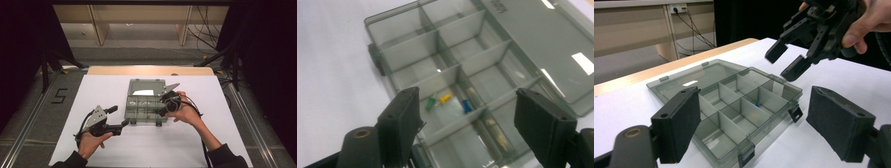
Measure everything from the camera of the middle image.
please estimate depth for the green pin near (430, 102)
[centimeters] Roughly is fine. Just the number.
19
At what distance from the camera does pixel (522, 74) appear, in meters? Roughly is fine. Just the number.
0.21
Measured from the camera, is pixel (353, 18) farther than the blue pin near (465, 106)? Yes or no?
yes
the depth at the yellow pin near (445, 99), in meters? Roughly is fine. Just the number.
0.19
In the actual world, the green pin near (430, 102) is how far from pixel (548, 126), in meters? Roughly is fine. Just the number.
0.13
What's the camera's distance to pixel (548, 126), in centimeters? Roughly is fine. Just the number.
7
